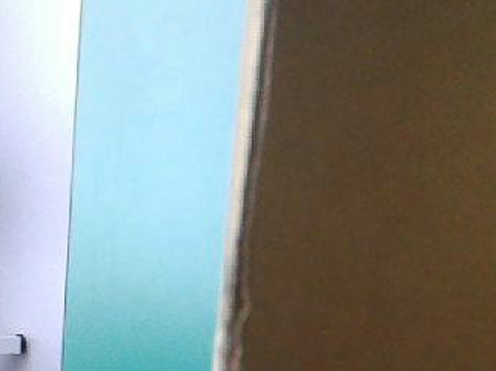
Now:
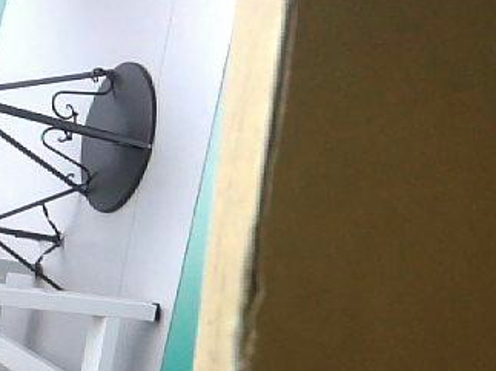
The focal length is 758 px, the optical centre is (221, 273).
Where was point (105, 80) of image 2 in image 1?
out of view
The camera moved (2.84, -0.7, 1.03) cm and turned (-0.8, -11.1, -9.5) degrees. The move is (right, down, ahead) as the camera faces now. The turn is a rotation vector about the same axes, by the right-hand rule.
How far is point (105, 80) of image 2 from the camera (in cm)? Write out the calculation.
Same point in image 1: out of view, so can't triangulate
Depth by eye ~ 301.6 cm
